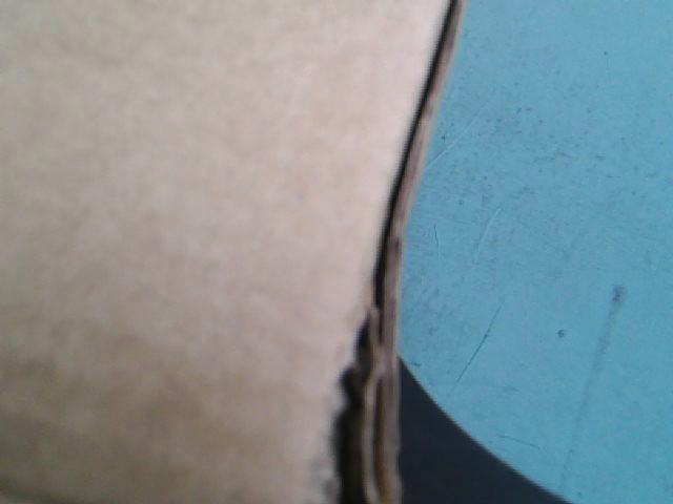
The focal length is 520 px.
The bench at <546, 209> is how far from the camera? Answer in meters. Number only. 0.277
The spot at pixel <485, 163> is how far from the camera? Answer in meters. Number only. 0.282
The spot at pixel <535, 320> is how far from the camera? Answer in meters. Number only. 0.257
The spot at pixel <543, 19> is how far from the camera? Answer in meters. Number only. 0.317
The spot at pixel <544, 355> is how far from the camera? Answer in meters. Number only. 0.252
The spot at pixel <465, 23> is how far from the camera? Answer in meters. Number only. 0.310
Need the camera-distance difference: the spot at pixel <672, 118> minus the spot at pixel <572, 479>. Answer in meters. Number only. 0.069
